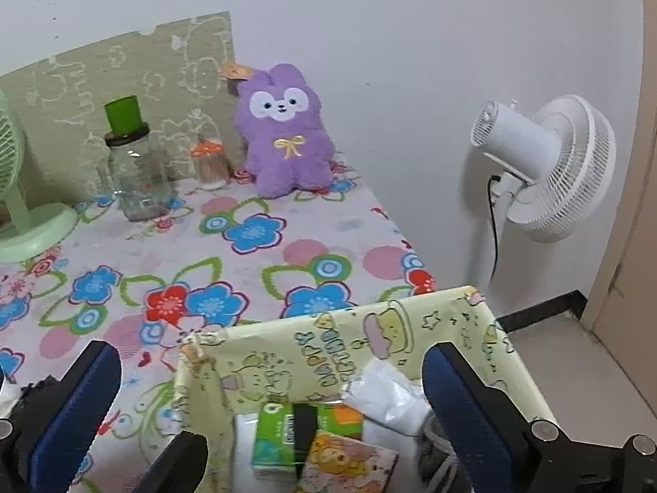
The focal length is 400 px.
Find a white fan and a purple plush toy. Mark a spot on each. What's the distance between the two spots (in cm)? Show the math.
White fan: pixel (556, 155), depth: about 56.4 cm
Purple plush toy: pixel (279, 108), depth: about 59.2 cm
Offset across the image: about 49.5 cm
Depth offset = 59.2 - 56.4 = 2.8 cm
Total distance = sqrt(offset across the image^2 + depth offset^2) = sqrt(49.5^2 + 2.8^2) = 49.6 cm
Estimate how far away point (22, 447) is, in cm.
6.4
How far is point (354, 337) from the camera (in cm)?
25.0
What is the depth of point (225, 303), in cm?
42.1
